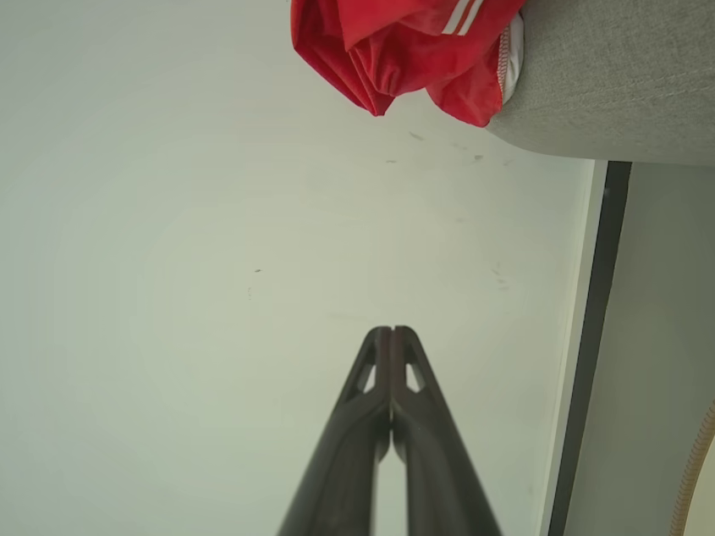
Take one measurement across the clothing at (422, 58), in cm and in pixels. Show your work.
Physical size: about 13.0 cm
Opposite edges: (303, 58), (497, 58)
Apparent size = 497 - 303 = 194 px
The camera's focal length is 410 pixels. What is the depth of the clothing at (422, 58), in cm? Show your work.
Depth = focal length * physical size / apparent size = 410 * 13.0 / 194 = 27.5 cm
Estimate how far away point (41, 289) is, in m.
0.59
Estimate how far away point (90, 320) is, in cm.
62.1
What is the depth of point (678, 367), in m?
0.58
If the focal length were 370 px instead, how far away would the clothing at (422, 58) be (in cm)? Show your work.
Depth = focal length * physical size / apparent size = 370 * 13.0 / 194 = 24.8 cm
